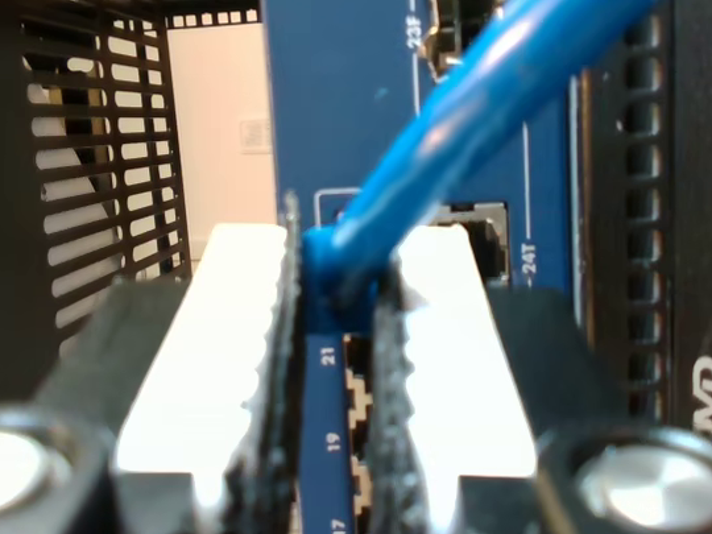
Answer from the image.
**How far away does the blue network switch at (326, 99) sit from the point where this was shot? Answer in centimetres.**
11.8 centimetres

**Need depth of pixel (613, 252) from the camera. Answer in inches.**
4.3 inches

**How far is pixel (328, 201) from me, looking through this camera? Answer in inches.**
4.8 inches

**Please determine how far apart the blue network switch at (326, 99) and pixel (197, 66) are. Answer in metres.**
2.546 metres

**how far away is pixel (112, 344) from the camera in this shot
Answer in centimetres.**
8.1 centimetres

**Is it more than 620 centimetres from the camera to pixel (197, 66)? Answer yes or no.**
no

